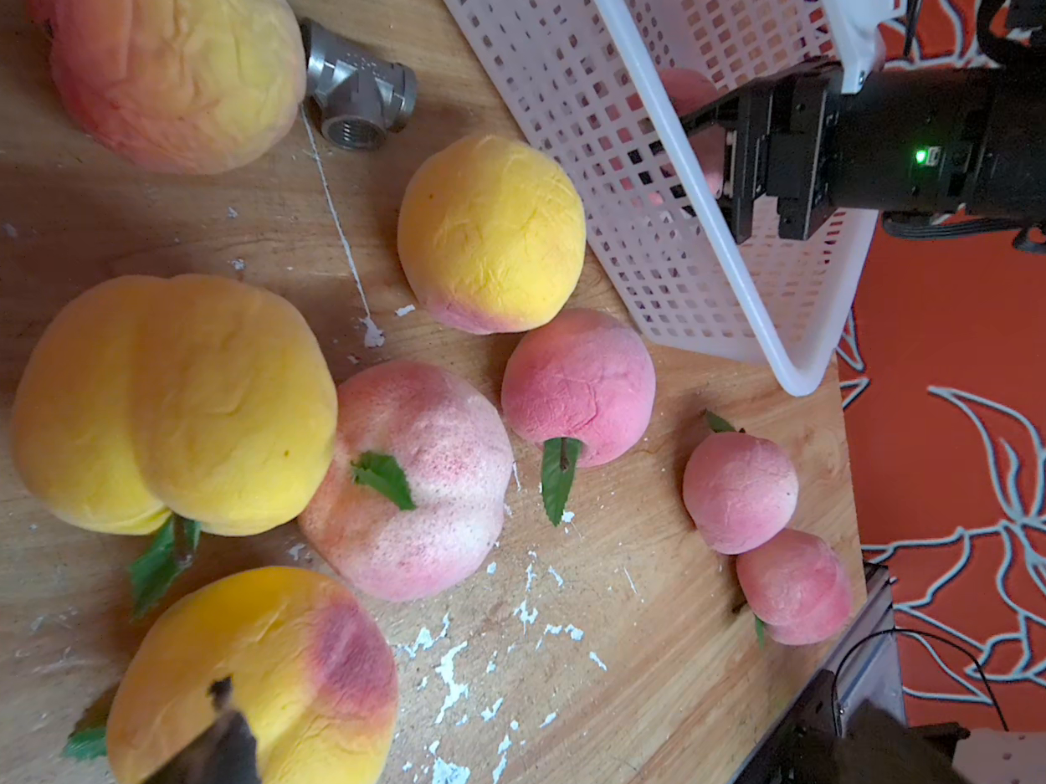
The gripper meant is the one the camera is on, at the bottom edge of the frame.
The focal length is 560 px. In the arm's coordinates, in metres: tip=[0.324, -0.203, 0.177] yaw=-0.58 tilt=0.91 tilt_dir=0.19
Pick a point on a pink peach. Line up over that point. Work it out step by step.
Pink peach: pixel (414, 412)
Spot straight below the gripper: (316, 637)
Offset right in the image ≈ 0.030 m
Offset up in the image ≈ 0.064 m
Image right, in the arm's axes = (cos(yaw), sin(yaw)) = (cos(-0.58), sin(-0.58)) = (0.836, -0.548)
Image up, in the arm's axes = (-sin(yaw), cos(yaw)) = (0.548, 0.836)
Move = offset right × image right + offset up × image up = 0.030 × (0.836, -0.548) + 0.064 × (0.548, 0.836) = (0.060, 0.037) m
Goal = tip + move = (0.324, -0.203) + (0.060, 0.037) = (0.384, -0.166) m
Length of the move = √(0.060² + 0.037²) = 0.070 m
Lined up before the move (within 0.02 m)? 0.070 ≥ 0.02, so no
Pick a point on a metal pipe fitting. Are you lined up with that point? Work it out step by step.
Metal pipe fitting: pixel (364, 91)
Spot straight below the gripper: (316, 637)
Offset right in the image ≈ 0.027 m
Offset up in the image ≈ 0.189 m
Image right, in the arm's axes = (cos(yaw), sin(yaw)) = (cos(-0.58), sin(-0.58)) = (0.836, -0.548)
Image up, in the arm's axes = (-sin(yaw), cos(yaw)) = (0.548, 0.836)
Move = offset right × image right + offset up × image up = 0.027 × (0.836, -0.548) + 0.189 × (0.548, 0.836) = (0.126, 0.143) m
Goal = tip + move = (0.324, -0.203) + (0.126, 0.143) = (0.450, -0.060) m
Length of the move = √(0.126² + 0.143²) = 0.191 m
Lined up (within 0.02 m)? 0.191 ≥ 0.02, so no
